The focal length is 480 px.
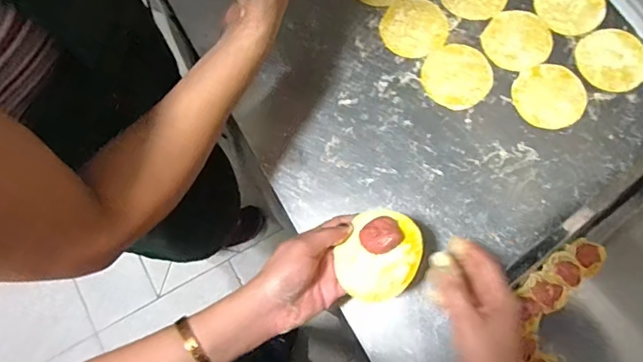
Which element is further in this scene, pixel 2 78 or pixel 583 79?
pixel 583 79

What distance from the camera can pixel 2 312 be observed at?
140.6cm

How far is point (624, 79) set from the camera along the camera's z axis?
577 mm

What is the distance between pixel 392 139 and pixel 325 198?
4.20 inches

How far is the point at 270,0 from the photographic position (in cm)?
41.6

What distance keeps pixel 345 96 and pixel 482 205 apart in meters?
0.203

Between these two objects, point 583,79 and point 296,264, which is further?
point 583,79

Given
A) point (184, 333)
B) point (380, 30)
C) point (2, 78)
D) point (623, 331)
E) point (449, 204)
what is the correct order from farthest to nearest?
point (623, 331) > point (380, 30) > point (449, 204) > point (184, 333) > point (2, 78)

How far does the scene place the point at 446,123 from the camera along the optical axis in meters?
0.571

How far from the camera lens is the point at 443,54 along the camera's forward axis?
594mm

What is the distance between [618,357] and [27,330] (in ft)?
5.103

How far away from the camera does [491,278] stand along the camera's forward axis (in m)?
0.402

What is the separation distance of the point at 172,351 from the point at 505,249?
0.355 metres

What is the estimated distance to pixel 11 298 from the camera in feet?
4.619

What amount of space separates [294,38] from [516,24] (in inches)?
10.89

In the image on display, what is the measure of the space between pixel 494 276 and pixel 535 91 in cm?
27.8

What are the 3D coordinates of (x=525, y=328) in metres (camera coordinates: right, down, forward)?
(0.200, 0.145, 0.475)

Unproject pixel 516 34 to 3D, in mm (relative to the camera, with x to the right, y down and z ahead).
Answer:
(241, -182, 600)

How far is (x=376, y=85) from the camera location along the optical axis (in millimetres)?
586

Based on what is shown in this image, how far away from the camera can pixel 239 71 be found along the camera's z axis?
0.416 meters

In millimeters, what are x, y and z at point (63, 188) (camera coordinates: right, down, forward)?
(-168, 5, 315)

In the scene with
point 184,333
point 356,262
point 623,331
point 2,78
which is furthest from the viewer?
point 623,331

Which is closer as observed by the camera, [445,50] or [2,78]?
[2,78]
